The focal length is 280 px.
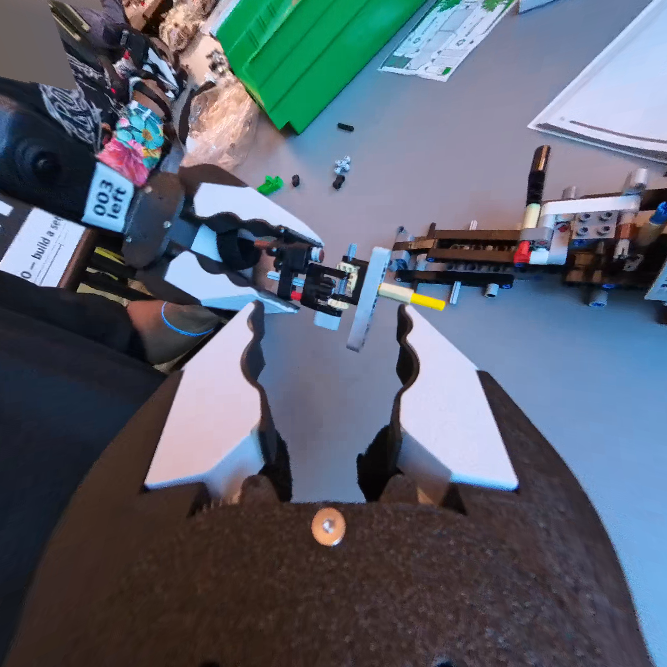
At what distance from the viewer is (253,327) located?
0.114m

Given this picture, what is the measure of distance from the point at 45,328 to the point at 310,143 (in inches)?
14.59

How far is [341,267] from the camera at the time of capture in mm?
144

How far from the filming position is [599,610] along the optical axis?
4.3 centimetres

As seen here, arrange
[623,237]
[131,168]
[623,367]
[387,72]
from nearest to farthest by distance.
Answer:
[623,237]
[623,367]
[387,72]
[131,168]

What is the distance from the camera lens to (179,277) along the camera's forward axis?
18.5cm

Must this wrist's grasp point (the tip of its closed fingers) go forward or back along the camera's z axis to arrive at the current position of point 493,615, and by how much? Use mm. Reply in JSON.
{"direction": "back", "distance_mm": 112}

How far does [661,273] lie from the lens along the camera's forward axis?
0.120 meters

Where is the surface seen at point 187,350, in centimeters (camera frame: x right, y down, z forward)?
(-20.3, 2.3, 38.9)

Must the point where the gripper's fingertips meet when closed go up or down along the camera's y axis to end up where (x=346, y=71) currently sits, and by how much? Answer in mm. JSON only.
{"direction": "up", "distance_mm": 329}

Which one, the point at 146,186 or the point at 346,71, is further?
the point at 346,71

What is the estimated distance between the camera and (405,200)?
26.9 centimetres

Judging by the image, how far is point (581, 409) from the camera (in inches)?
6.23

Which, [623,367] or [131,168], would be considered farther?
[131,168]

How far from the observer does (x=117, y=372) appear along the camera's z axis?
0.275 m

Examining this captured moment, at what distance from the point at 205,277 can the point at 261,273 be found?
0.276ft

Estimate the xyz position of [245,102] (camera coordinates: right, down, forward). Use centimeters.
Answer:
(-15.5, -40.6, 49.2)

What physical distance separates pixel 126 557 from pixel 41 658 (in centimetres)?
1.3

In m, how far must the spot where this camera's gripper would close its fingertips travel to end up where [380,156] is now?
0.241

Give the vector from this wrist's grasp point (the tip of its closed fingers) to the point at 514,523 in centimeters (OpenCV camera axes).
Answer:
(3.5, 5.1, -9.9)

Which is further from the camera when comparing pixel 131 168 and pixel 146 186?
pixel 131 168

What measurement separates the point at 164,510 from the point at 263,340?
0.851 ft

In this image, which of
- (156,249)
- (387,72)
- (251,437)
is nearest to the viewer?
(251,437)

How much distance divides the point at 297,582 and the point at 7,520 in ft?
0.784

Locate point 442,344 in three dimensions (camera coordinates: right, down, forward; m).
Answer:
(0.040, 0.004, 0.102)

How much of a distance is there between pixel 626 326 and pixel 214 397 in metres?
0.217

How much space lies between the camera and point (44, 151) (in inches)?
5.91
